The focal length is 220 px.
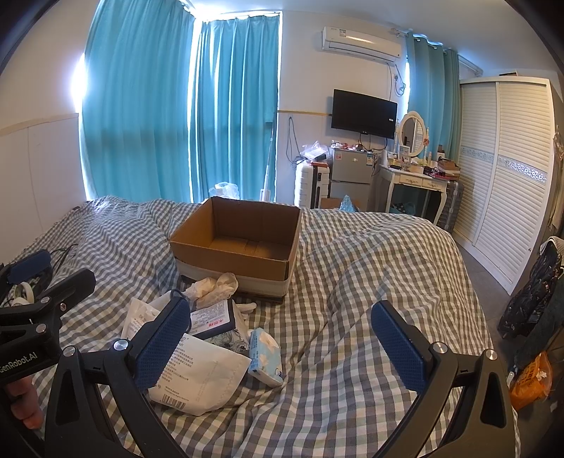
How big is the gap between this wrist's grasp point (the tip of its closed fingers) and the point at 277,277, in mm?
230

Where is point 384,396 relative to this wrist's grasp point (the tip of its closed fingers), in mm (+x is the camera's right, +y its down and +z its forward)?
(100, 120, 24)

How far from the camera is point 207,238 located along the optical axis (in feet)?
1.661

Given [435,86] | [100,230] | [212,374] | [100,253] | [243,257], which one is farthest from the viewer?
[435,86]

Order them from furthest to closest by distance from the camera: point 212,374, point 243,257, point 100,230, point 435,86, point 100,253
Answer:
1. point 435,86
2. point 100,230
3. point 100,253
4. point 243,257
5. point 212,374

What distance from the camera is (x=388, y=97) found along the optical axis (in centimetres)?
180.4

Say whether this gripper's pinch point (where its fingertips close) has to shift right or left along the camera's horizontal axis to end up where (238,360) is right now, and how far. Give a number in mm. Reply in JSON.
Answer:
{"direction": "left", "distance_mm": 47}

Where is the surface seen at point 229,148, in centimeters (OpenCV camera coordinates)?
(-57.1, -98.7, 223.4)

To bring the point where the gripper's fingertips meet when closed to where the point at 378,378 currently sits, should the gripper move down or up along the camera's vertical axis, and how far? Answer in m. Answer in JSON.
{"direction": "down", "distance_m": 0.114}

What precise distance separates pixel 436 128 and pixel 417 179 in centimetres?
83.0

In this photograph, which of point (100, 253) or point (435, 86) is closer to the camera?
point (100, 253)

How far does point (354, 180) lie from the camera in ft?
6.376

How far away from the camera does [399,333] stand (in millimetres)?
74

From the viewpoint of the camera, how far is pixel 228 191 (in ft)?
6.919

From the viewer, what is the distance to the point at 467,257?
170.7 centimetres

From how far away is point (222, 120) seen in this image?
2093 millimetres

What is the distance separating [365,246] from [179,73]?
2217mm

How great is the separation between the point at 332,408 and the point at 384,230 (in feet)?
1.404

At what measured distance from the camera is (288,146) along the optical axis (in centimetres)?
216.9

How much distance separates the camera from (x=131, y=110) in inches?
41.14

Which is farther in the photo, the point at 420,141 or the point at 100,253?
the point at 420,141

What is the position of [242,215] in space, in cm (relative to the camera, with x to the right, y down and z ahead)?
(-9.2, -5.2, 51.4)

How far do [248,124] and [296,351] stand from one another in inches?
91.99

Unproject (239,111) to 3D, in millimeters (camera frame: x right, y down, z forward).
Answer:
(-446, -1357, 2054)

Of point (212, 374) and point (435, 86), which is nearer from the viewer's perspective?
point (212, 374)

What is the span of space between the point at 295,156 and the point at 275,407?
2.284 metres

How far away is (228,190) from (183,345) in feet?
6.722
